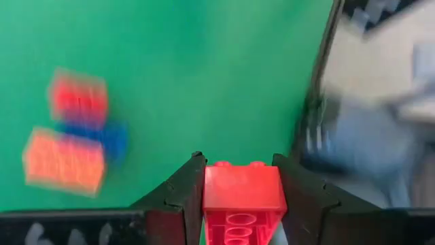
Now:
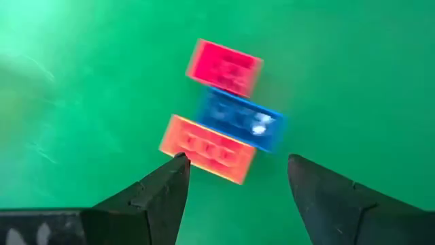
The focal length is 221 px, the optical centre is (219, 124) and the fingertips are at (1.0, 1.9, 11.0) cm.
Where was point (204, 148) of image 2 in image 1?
[64, 163]
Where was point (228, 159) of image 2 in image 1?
[84, 172]
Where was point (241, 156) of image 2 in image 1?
[96, 167]
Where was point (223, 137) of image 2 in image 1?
[81, 151]
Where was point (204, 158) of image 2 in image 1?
[63, 172]
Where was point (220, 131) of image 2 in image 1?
[79, 144]
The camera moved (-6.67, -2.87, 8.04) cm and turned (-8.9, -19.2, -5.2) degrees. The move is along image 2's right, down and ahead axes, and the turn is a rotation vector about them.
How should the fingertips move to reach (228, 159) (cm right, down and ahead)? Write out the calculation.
In image 1: (84, 172)
Lens distortion: small
Corrected for the turn = (84, 172) rotated by (8.9, 19.2, 5.2) degrees = (171, 125)
Shift in x = 171 - 228 = -57 px
Pixels from centre = 171 - 219 = -48 px
Depth = (focal length * move right - pixels from centre * move ahead) / shift = (221 * (-6.67) - (-48) * 8.04) / (-57) = (-1474.07 - (-385.92)) / (-57) = -1088.15 / (-57) = 19.1 cm
Right of the camera = (x - centre x) * depth / focal length = (228 - 219) * 19.1 / 221 = 0.8 cm
Down from the camera = (y - centre y) * depth / focal length = (159 - 124) * 19.1 / 221 = 3.0 cm
From the fingertips = (right, down, depth) - fingertips = (0.8, 3.0, 19.1) - (1.0, 1.9, 11.0) = (-0.2, 1.1, 8.1) cm
Would the fingertips close on that exact spot? no
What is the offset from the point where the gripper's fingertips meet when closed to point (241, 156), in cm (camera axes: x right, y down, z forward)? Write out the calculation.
In image 1: (96, 167)
Lens distortion: small
Corrected for the turn = (96, 167) rotated by (8.9, 19.2, 5.2) degrees = (180, 122)
Shift in x = 180 - 241 = -61 px
Pixels from centre = 180 - 219 = -39 px
Depth = (focal length * move right - pixels from centre * move ahead) / shift = (221 * (-6.67) - (-39) * 8.04) / (-61) = (-1474.07 - (-313.56)) / (-61) = -1160.51 / (-61) = 19.0 cm
Right of the camera = (x - centre x) * depth / focal length = (241 - 219) * 19.0 / 221 = 1.9 cm
Down from the camera = (y - centre y) * depth / focal length = (156 - 124) * 19.0 / 221 = 2.8 cm
From the fingertips = (right, down, depth) - fingertips = (1.9, 2.8, 19.0) - (1.0, 1.9, 11.0) = (0.9, 0.9, 8.0) cm
Would the fingertips close on that exact spot? no
